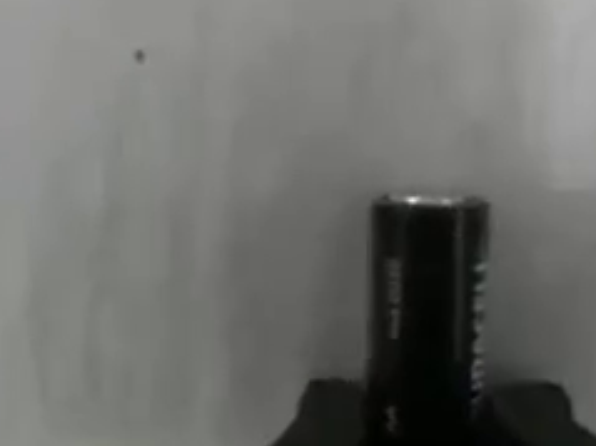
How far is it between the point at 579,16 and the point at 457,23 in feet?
0.048

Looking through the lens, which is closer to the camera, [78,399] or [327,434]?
[327,434]

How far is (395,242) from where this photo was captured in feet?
0.310

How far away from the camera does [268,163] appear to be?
105 millimetres

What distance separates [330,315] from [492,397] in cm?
2.3

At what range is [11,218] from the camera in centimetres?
10.9

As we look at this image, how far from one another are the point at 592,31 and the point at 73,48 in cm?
6.3

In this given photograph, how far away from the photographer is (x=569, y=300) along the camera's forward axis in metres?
0.103

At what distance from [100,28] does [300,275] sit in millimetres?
39

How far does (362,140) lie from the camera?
0.103 m

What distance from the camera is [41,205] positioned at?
109 mm

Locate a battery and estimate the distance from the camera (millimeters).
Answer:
(430, 310), 94 millimeters

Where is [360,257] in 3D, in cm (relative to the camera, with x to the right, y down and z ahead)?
(0.8, 0.5, 10.5)

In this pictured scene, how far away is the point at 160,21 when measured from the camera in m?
0.103

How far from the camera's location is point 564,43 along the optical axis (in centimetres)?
9.8

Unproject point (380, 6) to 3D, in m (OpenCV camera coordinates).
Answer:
(0.010, -0.026, 0.100)
